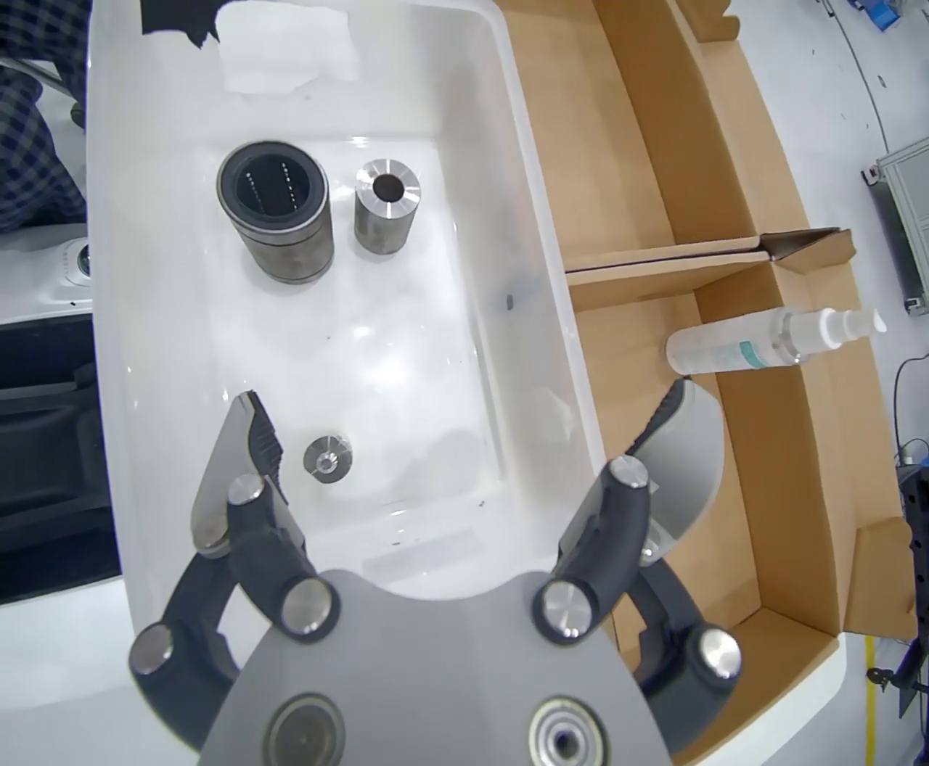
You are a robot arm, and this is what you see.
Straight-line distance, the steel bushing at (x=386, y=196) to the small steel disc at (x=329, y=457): 16.7 cm.
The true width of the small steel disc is 2.9 cm.
